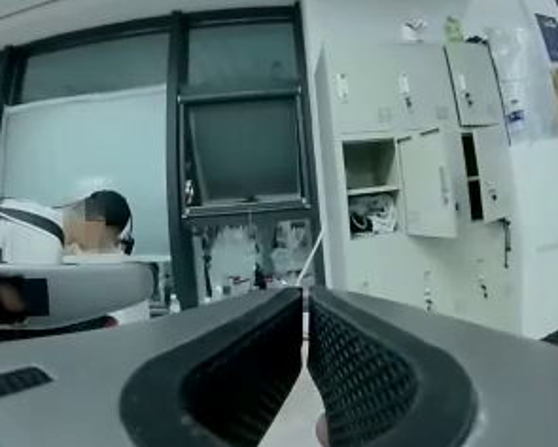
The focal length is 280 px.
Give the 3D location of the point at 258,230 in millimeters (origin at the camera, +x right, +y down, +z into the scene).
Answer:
(-150, 50, 2104)

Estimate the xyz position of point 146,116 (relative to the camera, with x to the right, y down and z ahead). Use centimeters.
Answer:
(-96.6, -72.2, 186.7)

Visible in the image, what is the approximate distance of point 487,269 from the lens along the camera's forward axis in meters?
1.17

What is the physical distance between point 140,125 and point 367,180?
1.59 metres

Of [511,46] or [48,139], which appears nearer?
[511,46]

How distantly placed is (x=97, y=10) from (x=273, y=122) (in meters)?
1.61

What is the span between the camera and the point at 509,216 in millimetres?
1118

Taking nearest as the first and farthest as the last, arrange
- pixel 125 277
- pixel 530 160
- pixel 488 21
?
pixel 125 277, pixel 530 160, pixel 488 21

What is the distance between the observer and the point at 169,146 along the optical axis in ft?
5.84

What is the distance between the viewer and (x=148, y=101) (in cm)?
185.4

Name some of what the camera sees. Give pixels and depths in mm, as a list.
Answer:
- open door (430, 184): 998 mm

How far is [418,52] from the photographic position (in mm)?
1082

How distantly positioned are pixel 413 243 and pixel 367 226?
0.752 ft

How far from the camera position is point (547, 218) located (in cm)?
105.2

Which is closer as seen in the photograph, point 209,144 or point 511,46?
point 511,46

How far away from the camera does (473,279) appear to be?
46.23 inches

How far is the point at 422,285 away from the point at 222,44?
2080mm

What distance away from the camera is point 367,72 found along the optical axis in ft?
3.60
